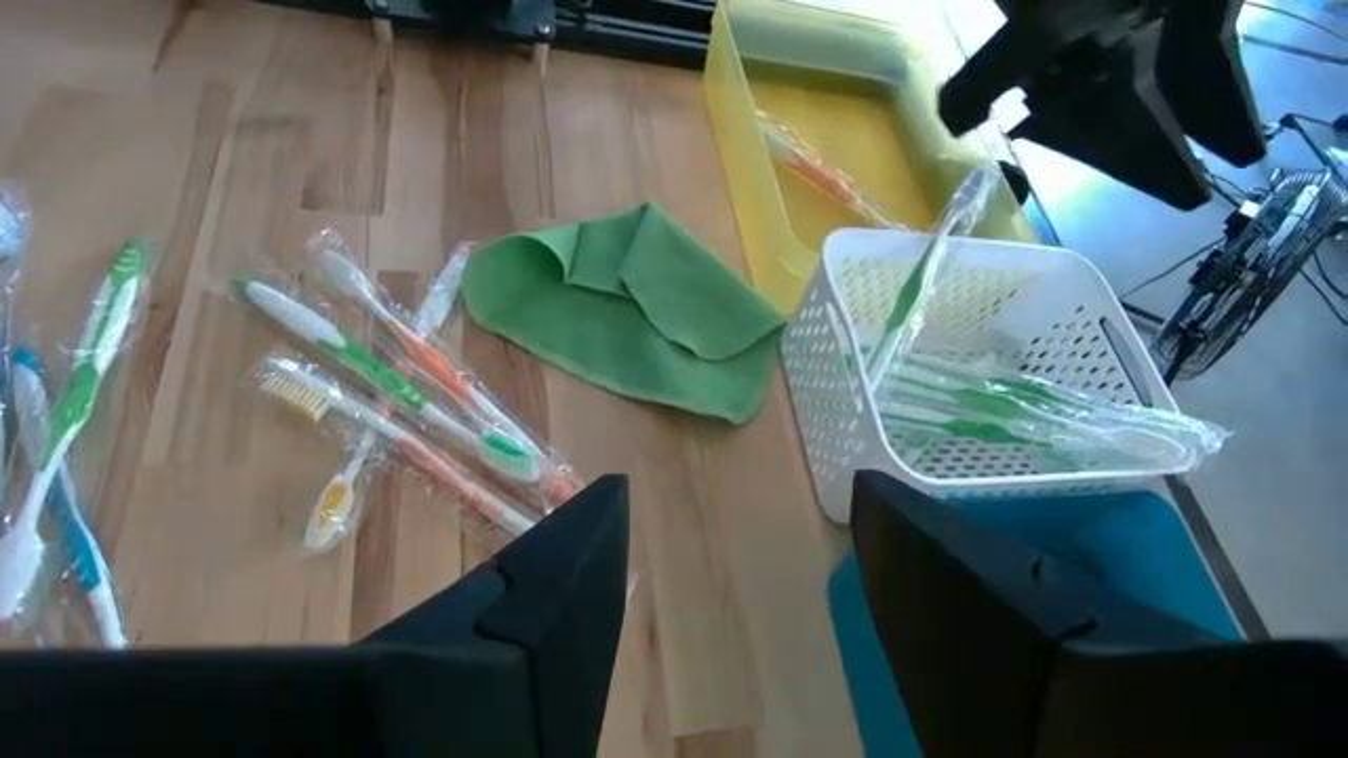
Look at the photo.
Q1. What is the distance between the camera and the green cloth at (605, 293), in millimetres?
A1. About 401 mm.

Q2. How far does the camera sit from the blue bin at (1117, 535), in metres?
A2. About 0.374 m.

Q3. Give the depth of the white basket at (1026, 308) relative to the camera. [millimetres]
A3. About 444 mm.

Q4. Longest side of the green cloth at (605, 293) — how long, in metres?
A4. About 0.172 m.

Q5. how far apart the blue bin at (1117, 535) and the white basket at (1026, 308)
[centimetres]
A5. About 15.1 cm.

